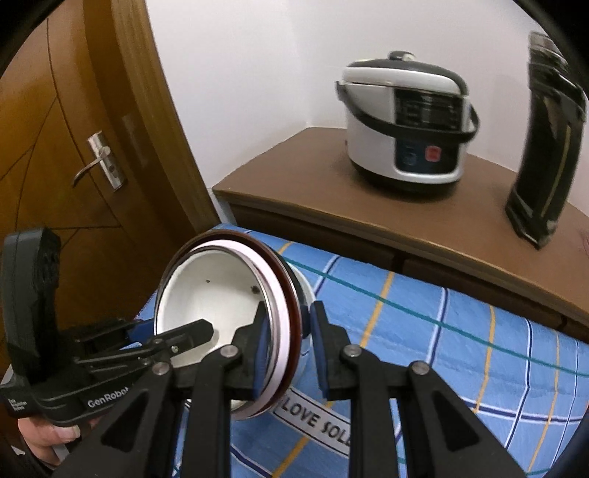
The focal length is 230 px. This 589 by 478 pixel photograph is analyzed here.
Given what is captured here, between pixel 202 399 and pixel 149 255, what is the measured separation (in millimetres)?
628

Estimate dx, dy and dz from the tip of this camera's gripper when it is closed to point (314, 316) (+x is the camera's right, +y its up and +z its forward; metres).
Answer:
(0.012, 0.006, -0.027)

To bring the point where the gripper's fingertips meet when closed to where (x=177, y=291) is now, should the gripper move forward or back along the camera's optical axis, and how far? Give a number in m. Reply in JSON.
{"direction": "forward", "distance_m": 0.028}

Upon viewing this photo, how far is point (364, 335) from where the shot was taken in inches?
8.86

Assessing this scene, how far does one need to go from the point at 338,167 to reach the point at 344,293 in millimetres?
265

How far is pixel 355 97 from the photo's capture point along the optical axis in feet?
0.813

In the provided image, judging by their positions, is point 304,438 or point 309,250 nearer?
point 304,438

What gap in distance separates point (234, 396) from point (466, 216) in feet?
1.198

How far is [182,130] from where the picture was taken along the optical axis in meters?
0.332

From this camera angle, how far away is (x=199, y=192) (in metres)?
0.414

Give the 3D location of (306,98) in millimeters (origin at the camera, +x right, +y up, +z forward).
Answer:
(60, 473, 579)

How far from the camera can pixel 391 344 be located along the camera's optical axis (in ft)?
0.688

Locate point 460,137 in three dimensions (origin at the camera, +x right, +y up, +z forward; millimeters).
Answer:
(237, 156, 209)

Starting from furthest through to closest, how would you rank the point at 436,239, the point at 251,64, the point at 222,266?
the point at 251,64 > the point at 436,239 > the point at 222,266

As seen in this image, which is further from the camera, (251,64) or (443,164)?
(251,64)

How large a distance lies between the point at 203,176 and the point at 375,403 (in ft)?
1.507

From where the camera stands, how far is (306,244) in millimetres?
390

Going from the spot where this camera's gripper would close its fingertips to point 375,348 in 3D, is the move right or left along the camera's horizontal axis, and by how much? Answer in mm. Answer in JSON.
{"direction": "right", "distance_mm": 94}

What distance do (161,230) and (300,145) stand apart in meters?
0.451

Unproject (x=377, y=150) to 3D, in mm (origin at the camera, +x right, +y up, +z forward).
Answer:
(128, 142, 276)

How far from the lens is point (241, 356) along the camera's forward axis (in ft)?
0.244

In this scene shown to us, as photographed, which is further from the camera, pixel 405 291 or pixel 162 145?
pixel 162 145

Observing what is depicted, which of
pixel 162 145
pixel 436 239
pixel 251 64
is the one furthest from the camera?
pixel 251 64

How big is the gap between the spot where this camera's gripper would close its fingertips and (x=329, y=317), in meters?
0.137

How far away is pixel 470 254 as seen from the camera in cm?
21.3

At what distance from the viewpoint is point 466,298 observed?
221mm

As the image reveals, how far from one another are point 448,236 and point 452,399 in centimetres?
26.3
